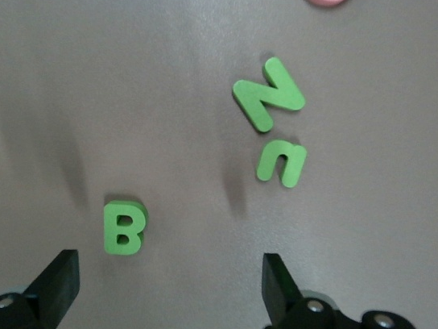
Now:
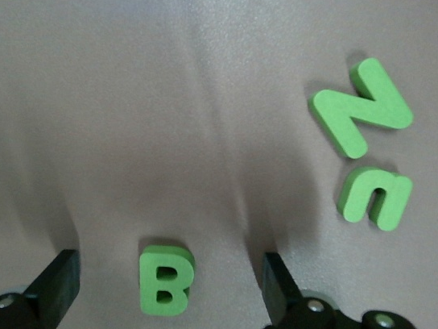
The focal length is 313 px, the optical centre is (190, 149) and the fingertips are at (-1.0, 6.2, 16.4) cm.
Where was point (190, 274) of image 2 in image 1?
[143, 221]
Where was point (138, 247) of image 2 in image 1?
[104, 201]
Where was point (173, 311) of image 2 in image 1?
[129, 251]
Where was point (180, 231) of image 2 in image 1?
[137, 189]
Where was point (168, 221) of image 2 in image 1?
[128, 180]
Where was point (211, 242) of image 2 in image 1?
[160, 197]
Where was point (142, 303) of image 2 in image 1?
[105, 245]
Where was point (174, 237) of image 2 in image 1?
[131, 194]
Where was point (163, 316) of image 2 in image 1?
[121, 255]
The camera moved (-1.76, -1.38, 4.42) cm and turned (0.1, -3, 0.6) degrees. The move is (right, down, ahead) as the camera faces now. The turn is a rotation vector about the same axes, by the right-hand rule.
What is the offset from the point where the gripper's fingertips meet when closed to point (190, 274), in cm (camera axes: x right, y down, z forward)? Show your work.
Match in image 1: (143, 221)
Lens distortion: small
With the camera's turn undone = (143, 221) rotated by (-0.1, 3, -0.6) degrees = (160, 222)
Disparity in y = 222 - 274 = -52 px
Pixels from centre = 222 - 149 = 73 px
Depth = (focal length * move down - pixels from centre * move ahead) / disparity = (313 * (-1.38) - 73 * 4.42) / (-52) = (-431.94 - 322.66) / (-52) = -754.6 / (-52) = 14.5 cm
Right of the camera = (x - centre x) * depth / focal length = (190 - 190) * 14.5 / 313 = 0.0 cm
Down from the camera = (y - centre y) * depth / focal length = (274 - 149) * 14.5 / 313 = 5.8 cm
Offset = (right, down, depth) - fingertips = (0.0, 5.8, 14.5) - (-1.0, 6.2, 16.4) = (1.0, -0.4, -1.9) cm
Between the fingers? yes
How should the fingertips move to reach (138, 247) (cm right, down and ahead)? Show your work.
Match in image 1: (104, 201)
Lens distortion: small
With the camera's turn undone = (104, 201) rotated by (-0.1, 3, -0.6) degrees = (122, 202)
Disparity in y = 202 - 247 = -45 px
Pixels from centre = 202 - 149 = 53 px
Depth = (focal length * move down - pixels from centre * move ahead) / disparity = (313 * (-1.38) - 53 * 4.42) / (-45) = (-431.94 - 234.26) / (-45) = -666.2 / (-45) = 14.8 cm
Right of the camera = (x - centre x) * depth / focal length = (138 - 190) * 14.8 / 313 = -2.5 cm
Down from the camera = (y - centre y) * depth / focal length = (247 - 149) * 14.8 / 313 = 4.6 cm
Offset = (right, down, depth) - fingertips = (-2.5, 4.6, 14.8) - (-1.0, 6.2, 16.4) = (-1.5, -1.6, -1.6) cm
Between the fingers? maybe
